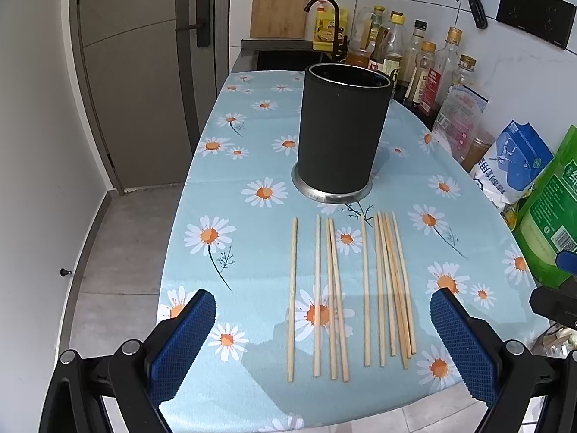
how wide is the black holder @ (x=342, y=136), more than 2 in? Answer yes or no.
Yes.
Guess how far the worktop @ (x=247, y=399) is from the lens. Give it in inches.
7.2 in.
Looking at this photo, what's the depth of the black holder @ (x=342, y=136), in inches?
11.7 in.
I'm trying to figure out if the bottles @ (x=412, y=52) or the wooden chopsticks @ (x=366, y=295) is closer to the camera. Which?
The wooden chopsticks.
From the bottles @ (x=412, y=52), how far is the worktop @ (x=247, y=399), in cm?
75.5 cm.
